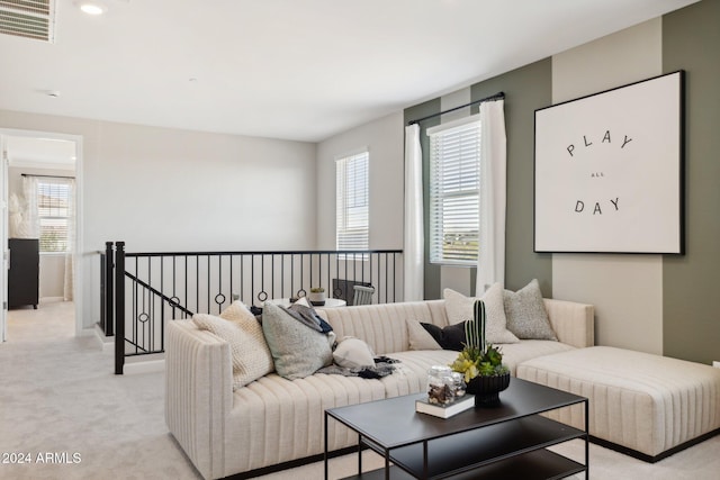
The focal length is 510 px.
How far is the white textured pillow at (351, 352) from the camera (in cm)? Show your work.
Edge pixels: (332, 354), (373, 354)
Actual size ~ 24.6 cm
Apparent size = 373 - 332 = 41 px
Depth = focal length * actual size / apparent size = 510 * 24.6 / 41 = 306.0 cm
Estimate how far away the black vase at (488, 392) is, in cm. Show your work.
Edge pixels: (466, 383), (510, 383)
Actual size ~ 19.2 cm
Apparent size = 510 - 466 = 44 px
Depth = focal length * actual size / apparent size = 510 * 19.2 / 44 = 222.5 cm
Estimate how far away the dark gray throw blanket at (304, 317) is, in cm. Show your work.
Edge pixels: (289, 305), (332, 331)
Actual size ~ 30.8 cm
Apparent size = sqrt((332 - 289)**2 + (331 - 305)**2) = 50 px
Depth = focal length * actual size / apparent size = 510 * 30.8 / 50 = 314.2 cm
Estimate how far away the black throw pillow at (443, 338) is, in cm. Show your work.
Edge pixels: (419, 323), (465, 322)
Actual size ~ 32.2 cm
Apparent size = sqrt((465 - 419)**2 + (323 - 322)**2) = 46 px
Depth = focal length * actual size / apparent size = 510 * 32.2 / 46 = 357.0 cm
